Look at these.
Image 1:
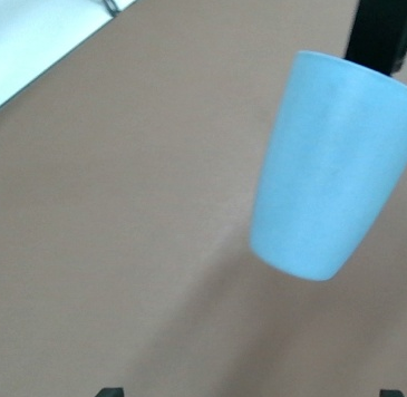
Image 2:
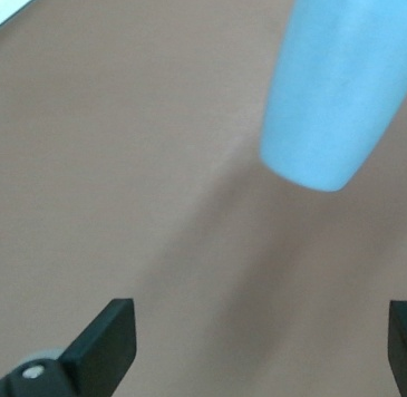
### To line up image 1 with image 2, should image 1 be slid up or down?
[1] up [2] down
[1]

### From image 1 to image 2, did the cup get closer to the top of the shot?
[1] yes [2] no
[1]

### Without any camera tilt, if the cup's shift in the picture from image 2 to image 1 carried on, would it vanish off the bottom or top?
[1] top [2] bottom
[2]

